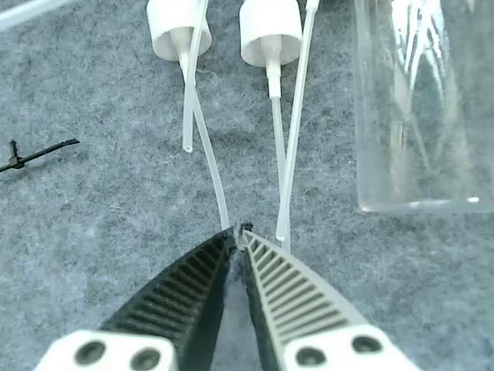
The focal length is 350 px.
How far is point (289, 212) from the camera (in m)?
0.133
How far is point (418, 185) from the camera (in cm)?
12.3
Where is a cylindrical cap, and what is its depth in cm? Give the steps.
Location: (263, 17)
Edge pixels: (241, 33), (301, 33)
Span in pixels = 301 − 241 = 60 px
Actual span ≈ 2.1 cm
Depth = focal length × actual span ÷ span in pixels = 350 × 2.1 ÷ 60 = 12.2 cm
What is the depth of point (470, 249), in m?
0.118
